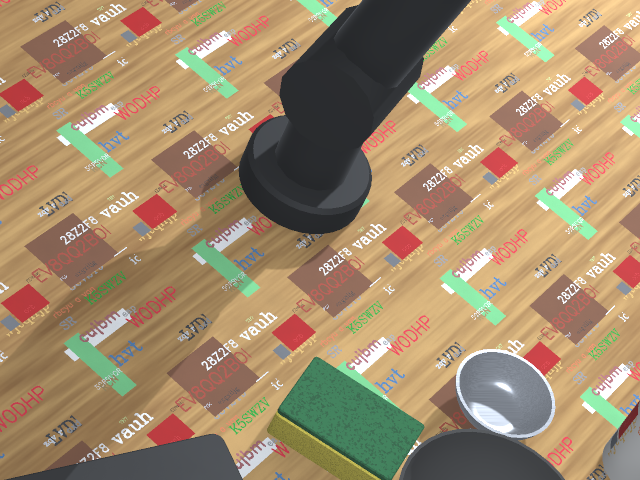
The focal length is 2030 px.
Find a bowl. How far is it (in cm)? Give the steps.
Pixel: (504, 394)
Edges: (456, 379), (554, 408)
Size in pixels = √((554 − 456)² + (408 − 379)²) = 102 px
Real size ≈ 8.6 cm
Depth = focal length × real size ÷ size in pixels = 2030 × 8.6 ÷ 102 = 171.2 cm
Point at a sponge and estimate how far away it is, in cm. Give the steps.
Pixel: (344, 425)
Edges: (289, 392), (400, 463)
Size in pixels = √((400 − 289)² + (463 − 392)²) = 132 px
Real size ≈ 10.5 cm
Depth = focal length × real size ÷ size in pixels = 2030 × 10.5 ÷ 132 = 161.5 cm
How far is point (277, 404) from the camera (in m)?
1.650
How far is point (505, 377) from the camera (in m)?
1.732
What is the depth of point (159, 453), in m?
1.568
